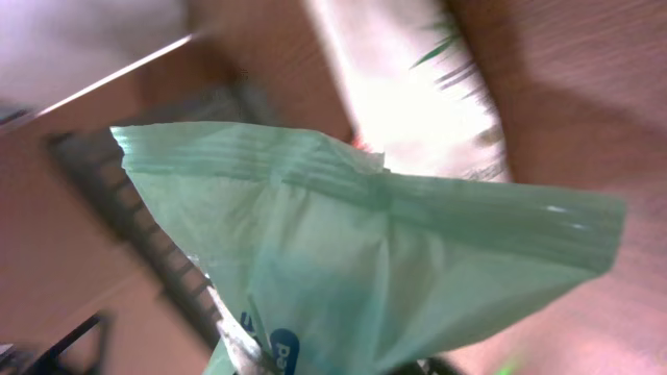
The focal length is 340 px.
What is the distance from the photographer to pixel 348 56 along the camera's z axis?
16.2 centimetres

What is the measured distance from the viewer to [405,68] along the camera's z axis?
15.4 cm

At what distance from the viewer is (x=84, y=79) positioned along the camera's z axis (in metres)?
0.691

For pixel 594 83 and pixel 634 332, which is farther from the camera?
pixel 634 332

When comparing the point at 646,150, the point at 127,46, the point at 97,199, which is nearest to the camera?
the point at 646,150

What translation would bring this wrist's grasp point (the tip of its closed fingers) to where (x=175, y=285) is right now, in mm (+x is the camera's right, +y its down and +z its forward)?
(-198, 93, 336)

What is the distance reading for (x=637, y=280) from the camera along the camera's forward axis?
0.516 feet

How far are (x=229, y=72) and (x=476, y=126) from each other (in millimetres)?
534

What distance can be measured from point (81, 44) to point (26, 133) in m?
0.299

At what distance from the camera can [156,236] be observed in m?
0.426

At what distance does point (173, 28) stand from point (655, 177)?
783mm

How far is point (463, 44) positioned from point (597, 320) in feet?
0.576

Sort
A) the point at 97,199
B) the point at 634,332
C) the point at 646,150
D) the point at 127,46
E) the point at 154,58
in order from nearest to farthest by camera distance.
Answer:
the point at 646,150
the point at 634,332
the point at 97,199
the point at 127,46
the point at 154,58

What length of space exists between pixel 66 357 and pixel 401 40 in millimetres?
420

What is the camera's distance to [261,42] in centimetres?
38.2

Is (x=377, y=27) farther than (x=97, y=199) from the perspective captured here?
No

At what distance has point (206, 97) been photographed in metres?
0.515

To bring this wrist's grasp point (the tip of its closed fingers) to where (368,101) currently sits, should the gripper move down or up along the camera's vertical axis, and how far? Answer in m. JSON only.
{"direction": "up", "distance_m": 0.078}

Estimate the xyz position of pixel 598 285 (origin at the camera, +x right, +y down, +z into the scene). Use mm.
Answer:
(143, 53, 178)

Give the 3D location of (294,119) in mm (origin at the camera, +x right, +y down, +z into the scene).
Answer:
(-47, -88, 446)

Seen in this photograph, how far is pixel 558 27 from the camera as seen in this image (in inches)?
4.80

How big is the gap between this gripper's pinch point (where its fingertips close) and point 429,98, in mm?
109

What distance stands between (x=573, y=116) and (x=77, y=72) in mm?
806

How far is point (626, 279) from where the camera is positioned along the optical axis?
0.530 feet

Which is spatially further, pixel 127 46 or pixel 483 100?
pixel 127 46

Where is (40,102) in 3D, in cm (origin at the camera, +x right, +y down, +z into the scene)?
(-59.7, -17.2, 68.8)

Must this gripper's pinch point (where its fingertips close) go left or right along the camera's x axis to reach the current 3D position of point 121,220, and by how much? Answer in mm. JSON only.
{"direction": "left", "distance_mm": 259}
